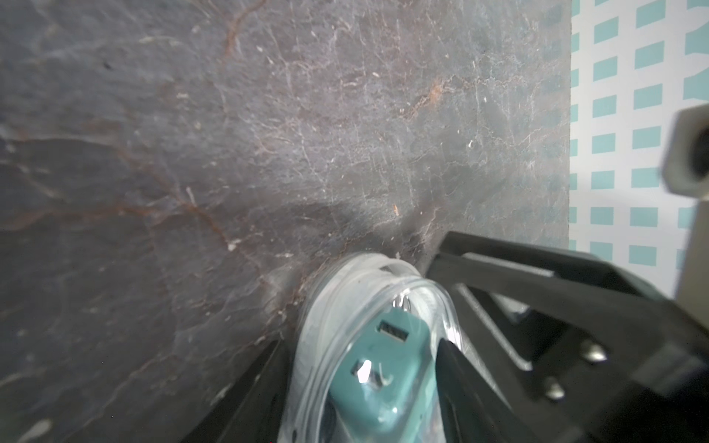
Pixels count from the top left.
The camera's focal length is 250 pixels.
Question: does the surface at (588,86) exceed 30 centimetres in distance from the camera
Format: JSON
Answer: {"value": true}

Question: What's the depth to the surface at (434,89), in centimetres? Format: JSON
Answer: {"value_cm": 16.4}

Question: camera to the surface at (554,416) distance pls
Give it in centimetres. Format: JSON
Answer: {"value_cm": 9.6}

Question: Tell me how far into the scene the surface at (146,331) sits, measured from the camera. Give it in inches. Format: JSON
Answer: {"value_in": 2.8}

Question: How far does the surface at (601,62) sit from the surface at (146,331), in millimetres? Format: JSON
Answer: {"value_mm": 673}

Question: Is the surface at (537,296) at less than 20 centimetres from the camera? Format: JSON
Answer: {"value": true}

